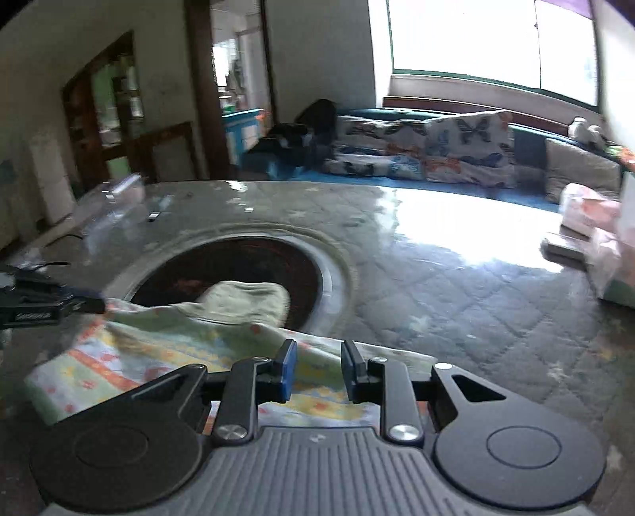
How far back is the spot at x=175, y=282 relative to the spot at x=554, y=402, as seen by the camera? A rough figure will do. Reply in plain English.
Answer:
In this image, the spot at x=175, y=282 is behind the spot at x=554, y=402 by roughly 17 cm.
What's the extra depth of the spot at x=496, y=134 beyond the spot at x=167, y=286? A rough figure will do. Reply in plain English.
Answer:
The depth gap between the spot at x=167, y=286 and the farther spot at x=496, y=134 is 106 cm.
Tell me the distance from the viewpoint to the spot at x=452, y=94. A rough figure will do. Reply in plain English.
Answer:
The distance between the lens and the spot at x=452, y=94 is 197 cm.
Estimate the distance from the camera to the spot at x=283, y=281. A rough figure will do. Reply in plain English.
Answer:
From the viewpoint of this photo, the spot at x=283, y=281 is 30 cm away.
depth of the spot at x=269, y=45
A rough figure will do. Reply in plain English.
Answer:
From the viewpoint of this photo, the spot at x=269, y=45 is 173 cm away.
